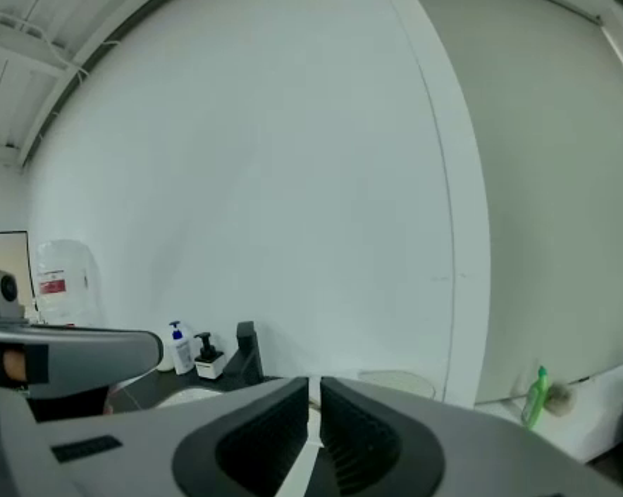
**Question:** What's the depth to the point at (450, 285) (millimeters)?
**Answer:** 445 mm

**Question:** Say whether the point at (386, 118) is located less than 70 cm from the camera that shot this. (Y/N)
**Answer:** Y

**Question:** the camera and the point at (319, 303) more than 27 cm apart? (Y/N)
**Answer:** Y

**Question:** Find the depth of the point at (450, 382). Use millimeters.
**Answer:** 432 mm

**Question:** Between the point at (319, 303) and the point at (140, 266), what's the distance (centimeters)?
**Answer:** 69.1 cm

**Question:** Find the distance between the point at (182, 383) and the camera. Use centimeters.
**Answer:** 51.7 cm

